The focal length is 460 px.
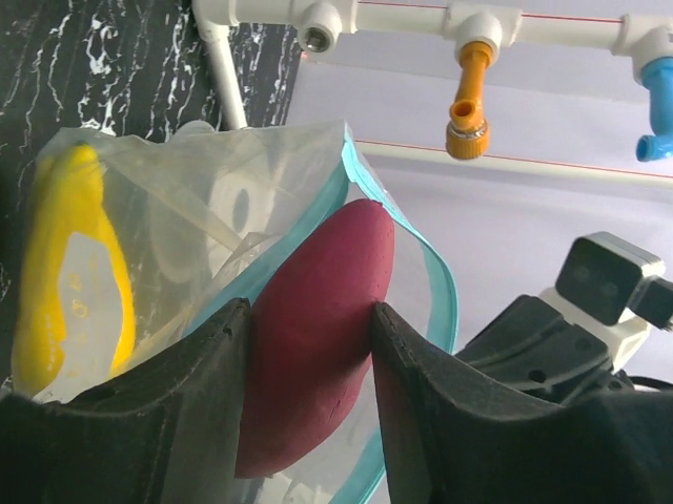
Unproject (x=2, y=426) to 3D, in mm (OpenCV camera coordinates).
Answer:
(-27, 14, 35)

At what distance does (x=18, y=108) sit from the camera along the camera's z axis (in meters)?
0.28

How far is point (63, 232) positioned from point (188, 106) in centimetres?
32.5

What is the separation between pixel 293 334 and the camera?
13.0 cm

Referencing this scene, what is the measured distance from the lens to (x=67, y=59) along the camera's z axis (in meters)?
0.32

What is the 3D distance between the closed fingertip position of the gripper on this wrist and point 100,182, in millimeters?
150

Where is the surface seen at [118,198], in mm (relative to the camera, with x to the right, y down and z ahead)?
(-113, -28, 230)

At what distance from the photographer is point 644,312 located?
0.832 feet

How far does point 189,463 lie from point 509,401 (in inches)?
2.11

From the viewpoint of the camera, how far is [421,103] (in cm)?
95.0

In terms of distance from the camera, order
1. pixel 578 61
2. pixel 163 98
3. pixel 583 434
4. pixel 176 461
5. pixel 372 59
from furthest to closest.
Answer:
pixel 372 59 > pixel 578 61 > pixel 163 98 > pixel 176 461 > pixel 583 434

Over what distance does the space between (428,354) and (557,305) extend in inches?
8.31

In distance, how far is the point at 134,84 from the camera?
39.9 centimetres

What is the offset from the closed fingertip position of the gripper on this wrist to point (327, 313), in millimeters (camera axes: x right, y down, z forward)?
(7, -1, -16)

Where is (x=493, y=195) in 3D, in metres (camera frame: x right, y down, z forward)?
(0.299, -0.107, 0.883)

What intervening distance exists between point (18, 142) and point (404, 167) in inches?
28.34

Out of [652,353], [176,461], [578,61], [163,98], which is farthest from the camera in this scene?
[578,61]

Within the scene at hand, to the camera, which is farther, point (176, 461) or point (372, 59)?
point (372, 59)

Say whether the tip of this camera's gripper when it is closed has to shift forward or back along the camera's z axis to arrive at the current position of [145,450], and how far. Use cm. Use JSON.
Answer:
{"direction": "back", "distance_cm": 9.2}

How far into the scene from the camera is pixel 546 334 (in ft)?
0.81

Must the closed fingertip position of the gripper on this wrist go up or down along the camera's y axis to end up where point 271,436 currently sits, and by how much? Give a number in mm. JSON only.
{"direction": "down", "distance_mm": 36}

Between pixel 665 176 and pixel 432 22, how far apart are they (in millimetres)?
640

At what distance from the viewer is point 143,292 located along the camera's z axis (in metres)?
0.23

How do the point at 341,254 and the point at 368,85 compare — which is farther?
the point at 368,85

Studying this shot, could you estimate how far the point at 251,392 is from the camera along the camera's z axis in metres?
0.13

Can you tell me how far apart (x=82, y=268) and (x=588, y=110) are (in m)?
0.95
